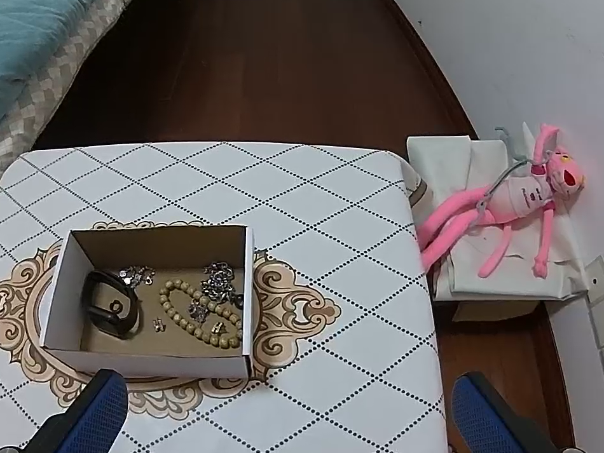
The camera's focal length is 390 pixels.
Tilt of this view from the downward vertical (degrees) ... 36
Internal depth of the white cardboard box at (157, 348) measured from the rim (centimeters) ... 7
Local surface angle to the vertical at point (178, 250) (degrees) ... 4
